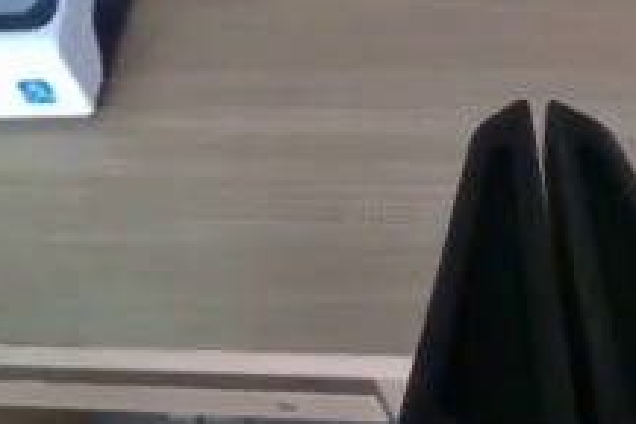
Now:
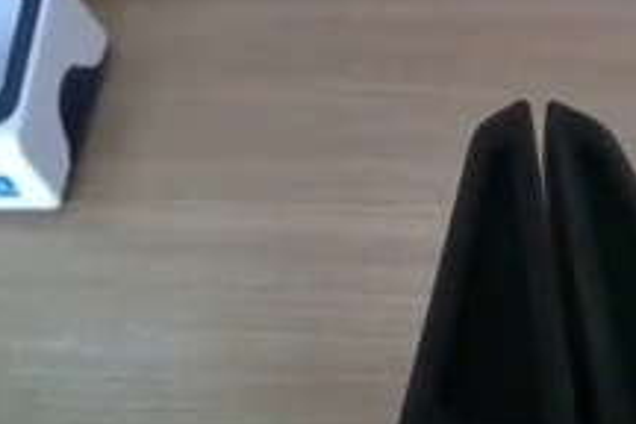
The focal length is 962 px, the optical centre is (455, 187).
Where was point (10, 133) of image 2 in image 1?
[49, 38]
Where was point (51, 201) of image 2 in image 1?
[85, 108]
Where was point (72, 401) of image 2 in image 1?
[109, 284]
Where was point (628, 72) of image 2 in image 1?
out of view
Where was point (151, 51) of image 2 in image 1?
out of view
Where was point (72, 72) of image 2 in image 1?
out of view
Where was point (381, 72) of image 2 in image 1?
out of view
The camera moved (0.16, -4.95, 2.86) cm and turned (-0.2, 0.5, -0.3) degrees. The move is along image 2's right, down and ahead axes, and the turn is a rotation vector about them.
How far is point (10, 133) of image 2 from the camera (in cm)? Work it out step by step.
Same point in image 1: (49, 38)
Lens distortion: small
With the camera's turn undone = (49, 38) rotated by (0.2, -0.5, 0.3) degrees = (40, 32)
Parallax in y = 32 - 133 = -101 px
Pixels from centre = 32 - 187 = -155 px
Depth = (focal length * move down - pixels from centre * move ahead) / parallax = (962 * (-4.95) - (-155) * 2.86) / (-101) = (-4761.9 - (-443.3)) / (-101) = -4318.6 / (-101) = 42.8 cm
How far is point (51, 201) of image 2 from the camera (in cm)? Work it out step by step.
Same point in image 1: (85, 108)
Lens distortion: small
With the camera's turn undone = (85, 108) rotated by (0.2, -0.5, 0.3) degrees = (76, 102)
Parallax in y = 102 - 201 = -99 px
Pixels from centre = 102 - 187 = -85 px
Depth = (focal length * move down - pixels from centre * move ahead) / parallax = (962 * (-4.95) - (-85) * 2.86) / (-99) = (-4761.9 - (-243.1)) / (-99) = -4518.8 / (-99) = 45.6 cm
